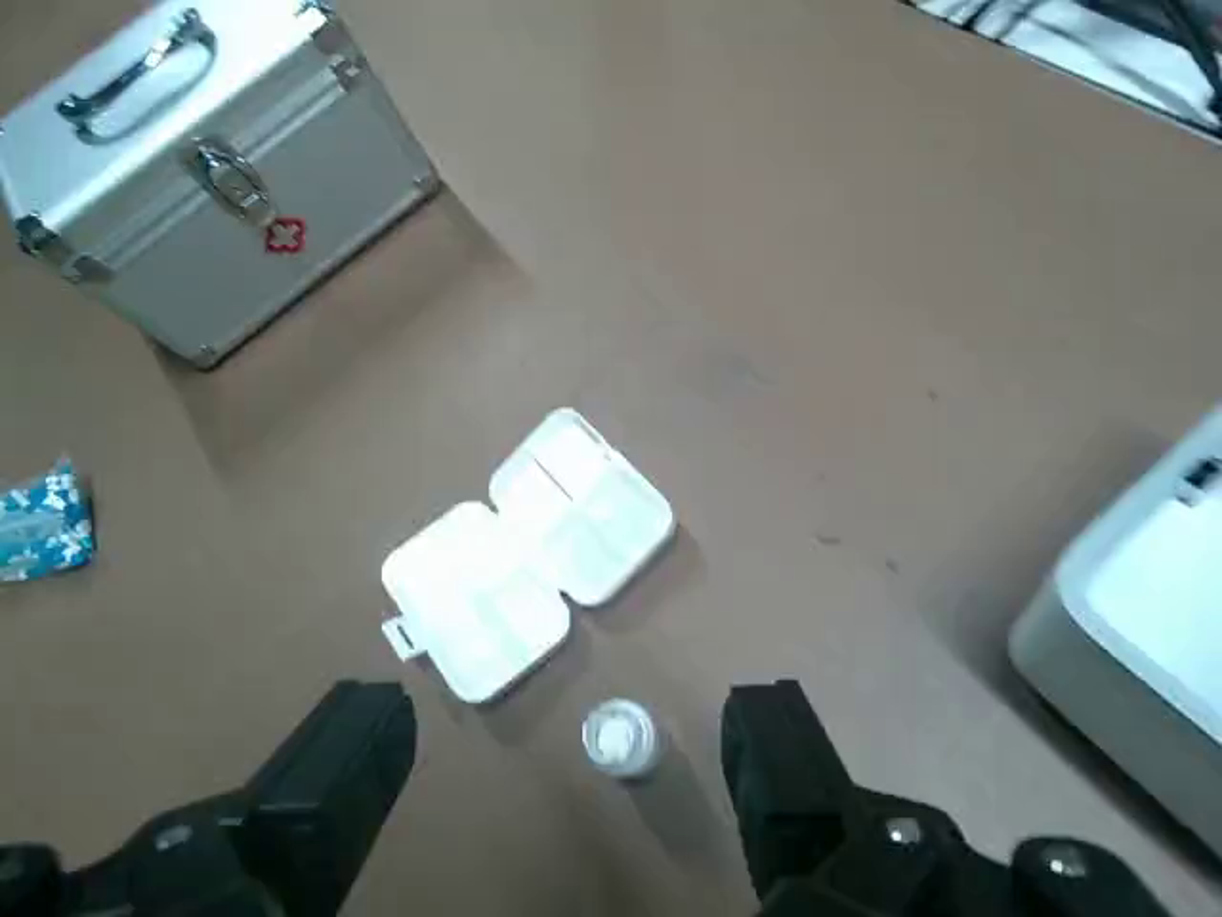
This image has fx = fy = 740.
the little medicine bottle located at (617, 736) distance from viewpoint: 34 centimetres
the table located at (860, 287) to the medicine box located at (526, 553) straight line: 26 centimetres
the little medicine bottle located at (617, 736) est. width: 4 centimetres
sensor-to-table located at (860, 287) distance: 46 centimetres
